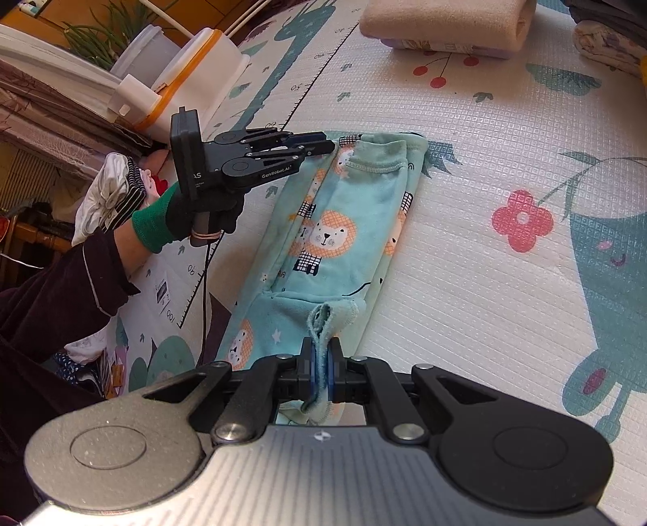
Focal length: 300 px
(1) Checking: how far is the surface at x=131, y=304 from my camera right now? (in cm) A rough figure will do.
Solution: 67 centimetres.
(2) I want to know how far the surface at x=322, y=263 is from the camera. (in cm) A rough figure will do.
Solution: 30 centimetres.
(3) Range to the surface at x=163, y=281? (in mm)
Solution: 578 millimetres.
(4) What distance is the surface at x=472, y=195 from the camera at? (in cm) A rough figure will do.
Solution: 26 centimetres.
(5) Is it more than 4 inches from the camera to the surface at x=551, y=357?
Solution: Yes.
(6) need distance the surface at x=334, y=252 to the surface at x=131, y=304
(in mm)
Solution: 631 millimetres.
